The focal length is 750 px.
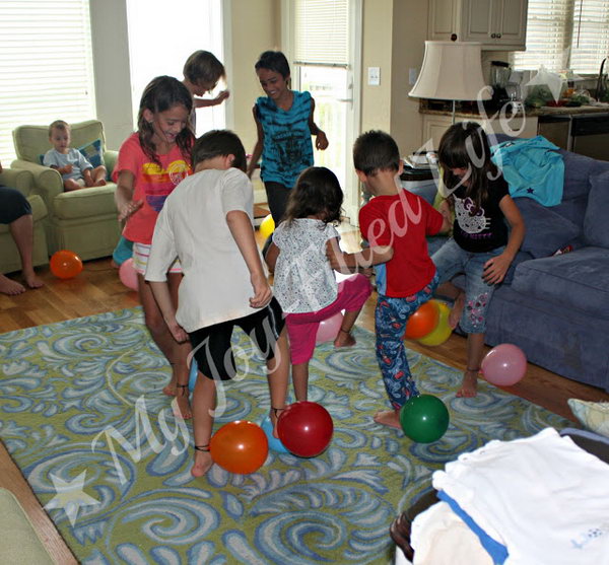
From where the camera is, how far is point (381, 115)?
605cm

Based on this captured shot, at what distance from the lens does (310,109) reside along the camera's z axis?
13.8 feet

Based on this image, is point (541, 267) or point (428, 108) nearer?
point (541, 267)

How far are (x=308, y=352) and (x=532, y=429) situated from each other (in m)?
0.96

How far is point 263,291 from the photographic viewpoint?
2.40m

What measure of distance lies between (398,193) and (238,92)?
14.4ft

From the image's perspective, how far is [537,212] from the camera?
3.99 metres

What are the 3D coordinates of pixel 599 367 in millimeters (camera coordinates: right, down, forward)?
(1313, 380, 3326)

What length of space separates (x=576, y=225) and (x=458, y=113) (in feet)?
6.64

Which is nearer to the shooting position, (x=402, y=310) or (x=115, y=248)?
(x=402, y=310)

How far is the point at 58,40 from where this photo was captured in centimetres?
594

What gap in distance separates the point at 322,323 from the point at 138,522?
158cm

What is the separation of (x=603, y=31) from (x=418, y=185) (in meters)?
4.41

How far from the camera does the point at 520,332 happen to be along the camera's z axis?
3.66 m

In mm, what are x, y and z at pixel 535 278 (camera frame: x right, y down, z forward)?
(1113, -20, 3600)

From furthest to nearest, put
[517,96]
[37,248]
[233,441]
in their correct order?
[517,96], [37,248], [233,441]

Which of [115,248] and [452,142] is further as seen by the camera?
[115,248]

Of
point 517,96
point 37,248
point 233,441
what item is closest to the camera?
point 233,441

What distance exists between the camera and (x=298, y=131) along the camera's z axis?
415cm

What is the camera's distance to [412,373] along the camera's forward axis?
3557 millimetres

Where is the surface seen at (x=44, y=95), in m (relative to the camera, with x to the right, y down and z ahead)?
(-2.10, -1.50, 6.01)

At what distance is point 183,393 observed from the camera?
3.20 metres

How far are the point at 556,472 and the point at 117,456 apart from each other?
1.90 metres
